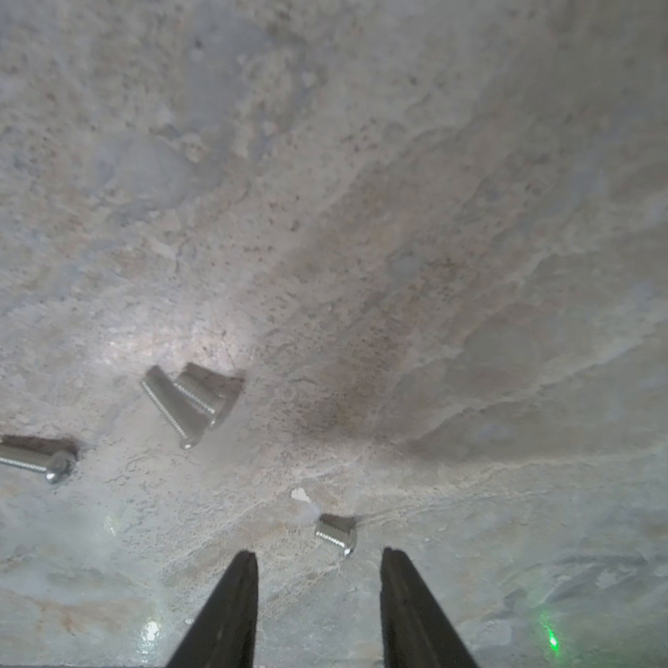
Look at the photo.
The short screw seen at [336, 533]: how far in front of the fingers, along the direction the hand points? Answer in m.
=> Something like 0.025 m.
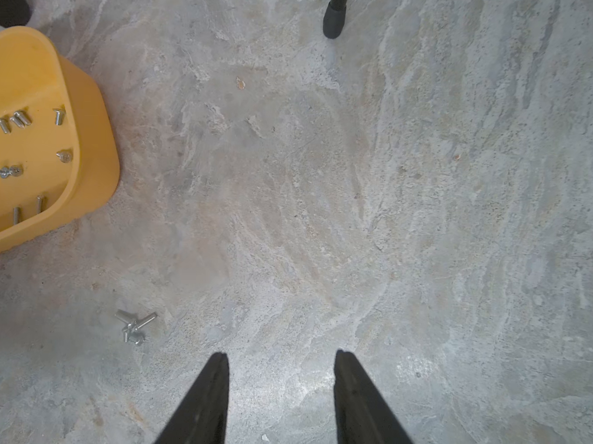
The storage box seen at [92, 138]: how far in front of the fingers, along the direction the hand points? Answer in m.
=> Something like 0.193 m.
